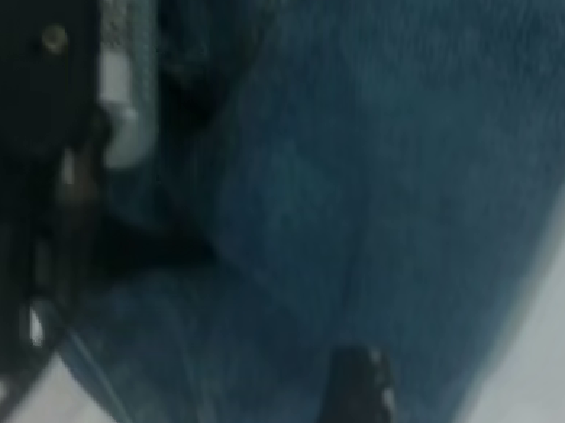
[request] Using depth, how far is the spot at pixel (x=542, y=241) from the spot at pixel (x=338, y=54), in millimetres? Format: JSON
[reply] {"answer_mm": 88}
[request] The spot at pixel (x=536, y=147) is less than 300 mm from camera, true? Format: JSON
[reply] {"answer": true}
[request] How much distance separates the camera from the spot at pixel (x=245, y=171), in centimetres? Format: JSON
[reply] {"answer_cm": 30.1}
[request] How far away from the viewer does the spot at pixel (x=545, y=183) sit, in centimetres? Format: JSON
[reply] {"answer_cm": 24.7}
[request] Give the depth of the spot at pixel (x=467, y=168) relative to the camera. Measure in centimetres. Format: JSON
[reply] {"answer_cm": 25.8}
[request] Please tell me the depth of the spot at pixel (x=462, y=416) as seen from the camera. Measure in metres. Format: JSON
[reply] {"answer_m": 0.267}
